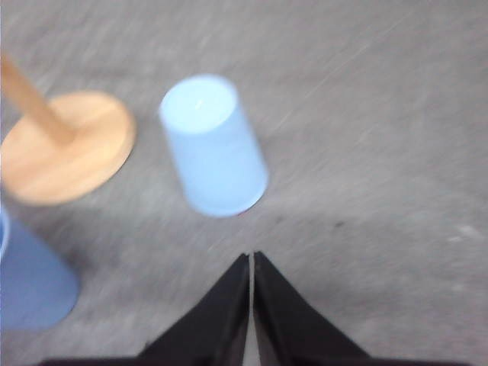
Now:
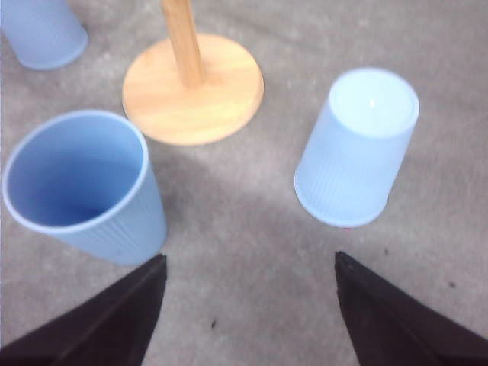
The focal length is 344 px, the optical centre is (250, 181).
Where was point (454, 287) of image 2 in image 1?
[341, 225]
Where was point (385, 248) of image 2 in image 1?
[277, 217]
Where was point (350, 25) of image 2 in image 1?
[195, 46]
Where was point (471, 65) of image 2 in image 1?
[302, 46]
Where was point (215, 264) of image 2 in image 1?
[133, 292]
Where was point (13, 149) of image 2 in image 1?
out of view
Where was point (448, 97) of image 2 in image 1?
[291, 77]
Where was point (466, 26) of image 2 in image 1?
[289, 16]
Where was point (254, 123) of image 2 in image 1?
[134, 155]
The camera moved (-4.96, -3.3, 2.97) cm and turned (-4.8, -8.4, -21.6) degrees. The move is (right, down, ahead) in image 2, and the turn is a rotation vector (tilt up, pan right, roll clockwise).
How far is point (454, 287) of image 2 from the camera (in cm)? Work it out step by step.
In image 1: (341, 225)
Lens distortion: small
Corrected for the turn = (341, 225) rotated by (4.8, 8.4, 21.6) degrees = (376, 239)
Parallax in x = 376 - 454 = -78 px
Pixels from centre = 376 - 250 = 126 px
Depth = (focal length · move right - pixels from centre · move ahead) / parallax = (344 · (-4.96) - 126 · 2.97) / (-78) = (-1706.24 - 374.22) / (-78) = -2080.46 / (-78) = 26.7 cm
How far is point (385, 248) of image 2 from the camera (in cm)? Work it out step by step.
In image 1: (277, 217)
Lens distortion: small
Corrected for the turn = (277, 217) rotated by (4.8, 8.4, 21.6) degrees = (317, 206)
Parallax in x = 317 - 385 = -68 px
Pixels from centre = 317 - 250 = 67 px
Depth = (focal length · move right - pixels from centre · move ahead) / parallax = (344 · (-4.96) - 67 · 2.97) / (-68) = (-1706.24 - 198.99) / (-68) = -1905.23 / (-68) = 28.0 cm
